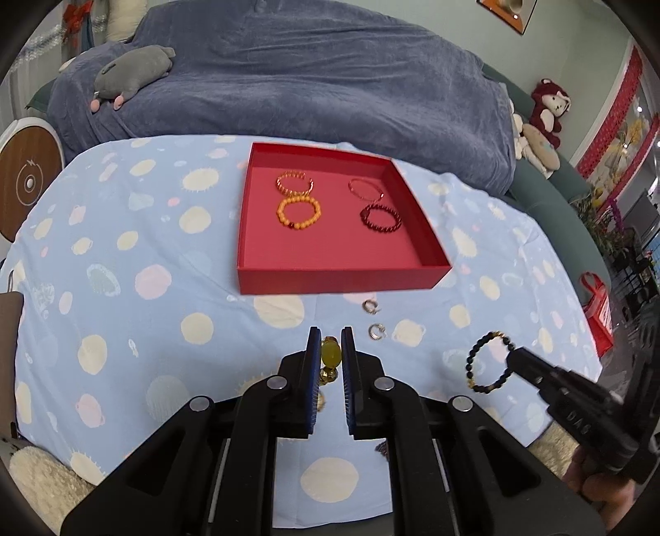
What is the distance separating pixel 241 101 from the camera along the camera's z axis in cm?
70.9

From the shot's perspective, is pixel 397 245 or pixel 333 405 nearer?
pixel 333 405

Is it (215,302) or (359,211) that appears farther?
(359,211)

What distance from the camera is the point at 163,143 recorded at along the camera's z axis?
0.389 meters

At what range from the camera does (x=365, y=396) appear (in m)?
0.073

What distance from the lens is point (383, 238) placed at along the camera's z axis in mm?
355

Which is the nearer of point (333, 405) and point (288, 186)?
point (333, 405)

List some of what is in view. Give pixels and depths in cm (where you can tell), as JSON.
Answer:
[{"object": "grey plush toy", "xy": [132, 76]}, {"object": "red tray", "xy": [342, 280], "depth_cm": 26.1}, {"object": "yellow-bead watch bracelet", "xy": [331, 356]}, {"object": "red bag", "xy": [598, 313]}]

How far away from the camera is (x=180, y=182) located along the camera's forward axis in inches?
13.11

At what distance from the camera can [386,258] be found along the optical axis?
33.3 cm

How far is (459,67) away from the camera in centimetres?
102.5

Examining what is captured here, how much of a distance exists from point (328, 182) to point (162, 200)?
266mm

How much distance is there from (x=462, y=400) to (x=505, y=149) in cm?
149.6

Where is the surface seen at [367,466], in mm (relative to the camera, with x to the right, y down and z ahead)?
(35, 183, 180)

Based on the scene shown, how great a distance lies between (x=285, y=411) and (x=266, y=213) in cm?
29.6

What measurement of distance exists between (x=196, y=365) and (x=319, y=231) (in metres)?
0.222

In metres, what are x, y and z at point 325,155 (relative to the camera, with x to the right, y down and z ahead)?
(-0.008, -0.186, 0.390)

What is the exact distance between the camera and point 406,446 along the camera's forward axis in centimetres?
4.7
